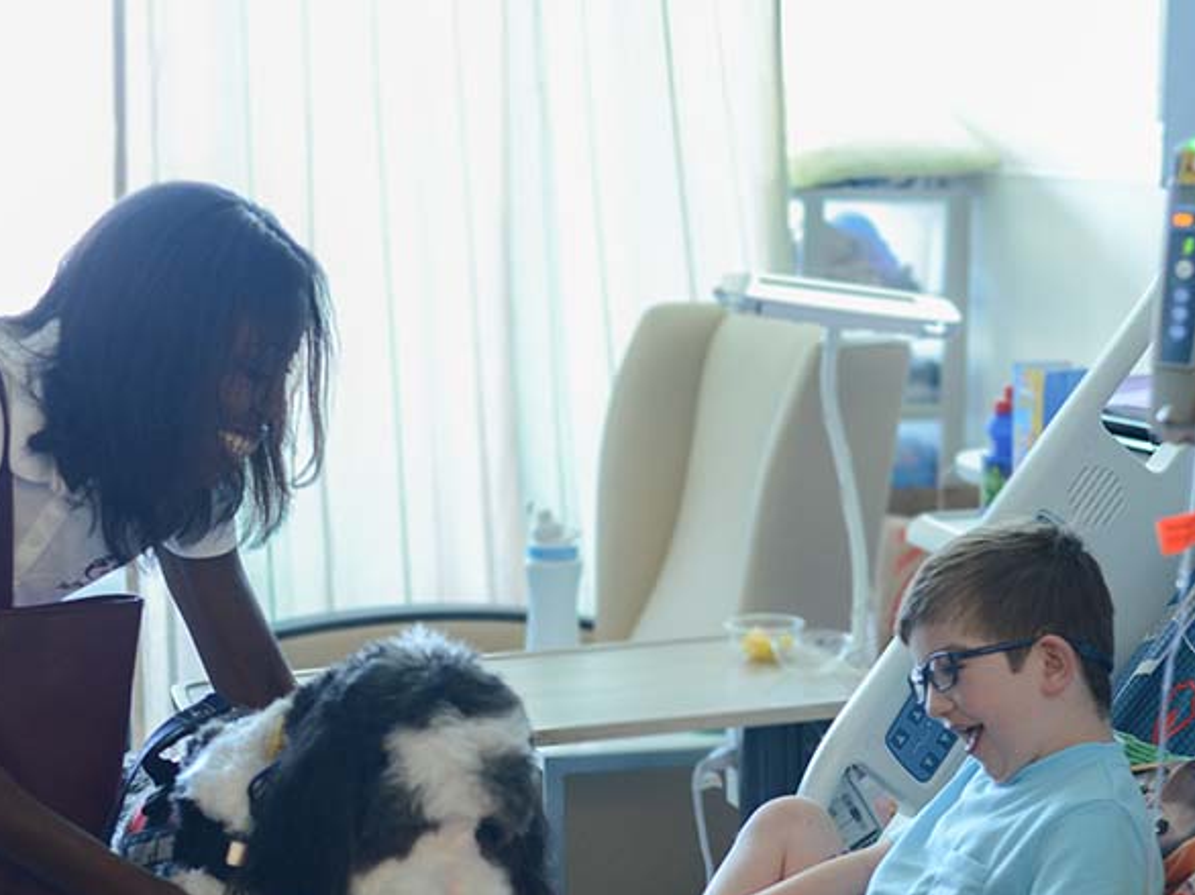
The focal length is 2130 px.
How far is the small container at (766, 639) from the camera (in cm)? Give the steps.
Edges: (727, 628), (804, 628)
True size ≈ 10.2 cm
Size in pixels = 804 - 727 = 77 px
Depth = focal length × true size / size in pixels = 2130 × 10.2 / 77 = 282.2 cm
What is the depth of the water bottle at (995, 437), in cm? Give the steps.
Edges: (1000, 393), (995, 497)
True size ≈ 16.8 cm
Size in pixels = √((1000 - 995)² + (497 - 393)²) = 104 px
Depth = focal length × true size / size in pixels = 2130 × 16.8 / 104 = 344.1 cm
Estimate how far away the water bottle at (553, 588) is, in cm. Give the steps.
Edges: (551, 510), (551, 650)
True size ≈ 20.4 cm
Size in pixels = 650 - 510 = 140 px
Depth = focal length × true size / size in pixels = 2130 × 20.4 / 140 = 310.4 cm
